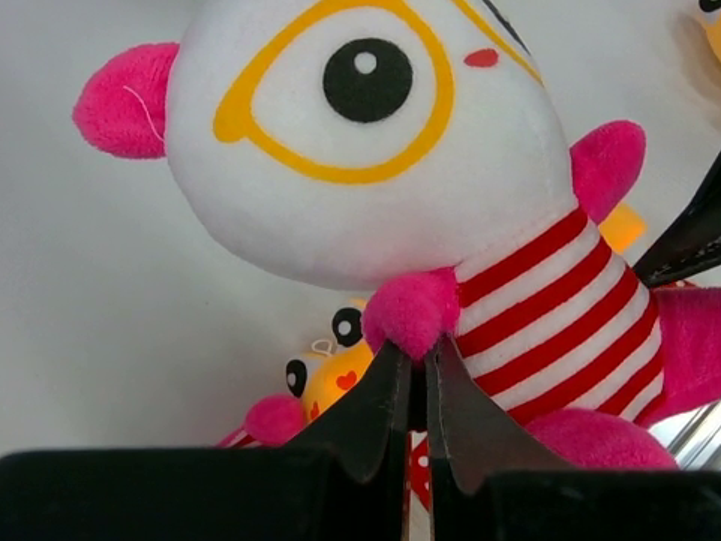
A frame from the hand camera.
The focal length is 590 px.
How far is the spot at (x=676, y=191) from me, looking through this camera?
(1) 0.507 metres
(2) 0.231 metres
(1)
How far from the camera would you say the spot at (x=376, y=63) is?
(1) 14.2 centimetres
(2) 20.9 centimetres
(1)
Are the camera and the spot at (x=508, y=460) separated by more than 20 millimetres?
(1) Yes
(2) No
(1)
